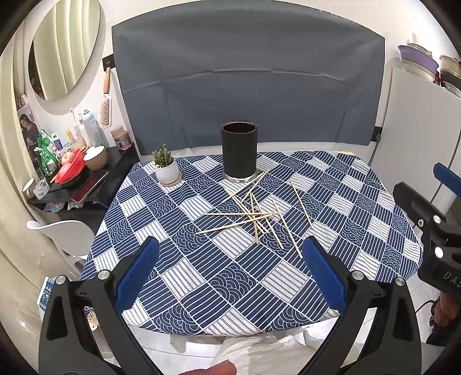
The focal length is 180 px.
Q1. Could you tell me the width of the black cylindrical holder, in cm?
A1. 10.1

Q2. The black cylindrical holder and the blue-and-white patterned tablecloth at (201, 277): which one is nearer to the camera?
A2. blue-and-white patterned tablecloth

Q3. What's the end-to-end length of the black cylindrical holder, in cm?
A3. 19.5

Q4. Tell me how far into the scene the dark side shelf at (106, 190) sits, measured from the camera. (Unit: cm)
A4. 50.6

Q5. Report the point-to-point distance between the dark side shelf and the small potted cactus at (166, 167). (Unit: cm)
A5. 24.2

